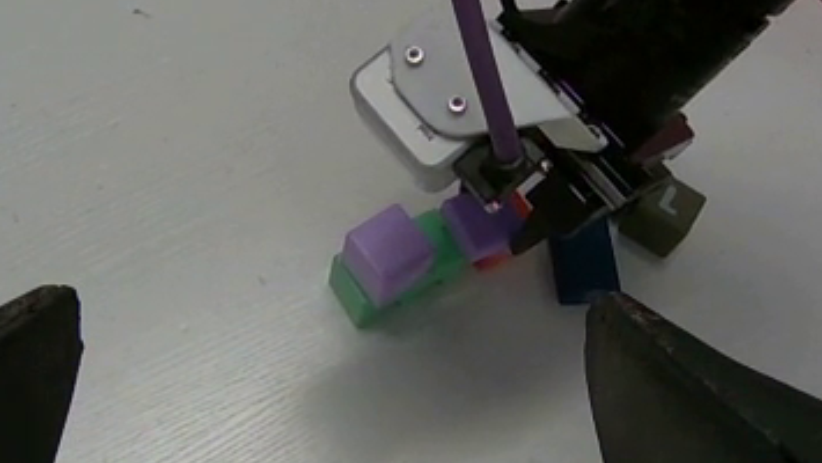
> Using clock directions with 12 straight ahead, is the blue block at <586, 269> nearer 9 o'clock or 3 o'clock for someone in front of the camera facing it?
9 o'clock
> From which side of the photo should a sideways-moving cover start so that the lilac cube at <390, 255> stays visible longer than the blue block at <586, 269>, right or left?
Right
